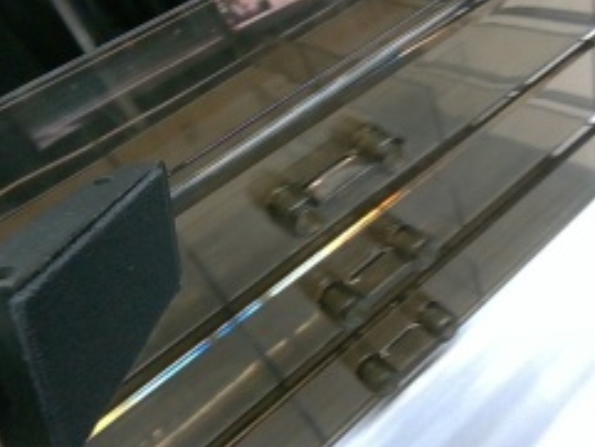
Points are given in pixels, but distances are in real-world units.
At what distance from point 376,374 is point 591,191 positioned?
0.115m

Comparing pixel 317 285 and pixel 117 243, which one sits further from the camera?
pixel 317 285

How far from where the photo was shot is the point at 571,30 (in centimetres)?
15.7

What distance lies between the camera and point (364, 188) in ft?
0.440

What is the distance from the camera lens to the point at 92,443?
127mm

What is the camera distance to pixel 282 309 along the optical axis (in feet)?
0.461

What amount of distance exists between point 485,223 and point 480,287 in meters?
0.026

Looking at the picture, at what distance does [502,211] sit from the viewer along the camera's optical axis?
0.565ft

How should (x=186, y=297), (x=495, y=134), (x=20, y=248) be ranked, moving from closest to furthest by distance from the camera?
(x=20, y=248)
(x=186, y=297)
(x=495, y=134)

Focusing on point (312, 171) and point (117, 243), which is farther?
point (312, 171)

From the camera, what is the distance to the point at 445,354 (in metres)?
0.180

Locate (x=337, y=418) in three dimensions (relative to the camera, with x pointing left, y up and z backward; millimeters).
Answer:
(-13, -60, -168)

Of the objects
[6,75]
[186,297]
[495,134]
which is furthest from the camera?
[6,75]

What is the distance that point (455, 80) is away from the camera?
0.461 ft

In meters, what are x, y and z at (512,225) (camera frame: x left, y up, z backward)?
(-0.075, -0.001, -0.179)

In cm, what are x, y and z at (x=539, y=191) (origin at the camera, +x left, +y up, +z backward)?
(-8.6, 1.1, -17.9)

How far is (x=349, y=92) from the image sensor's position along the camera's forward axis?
125mm

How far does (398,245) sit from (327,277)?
23mm

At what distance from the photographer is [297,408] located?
0.157 metres

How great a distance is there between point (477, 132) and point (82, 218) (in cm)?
11.4

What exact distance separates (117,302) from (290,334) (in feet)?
0.231

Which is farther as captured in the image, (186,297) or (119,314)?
(186,297)

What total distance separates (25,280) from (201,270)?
0.060m
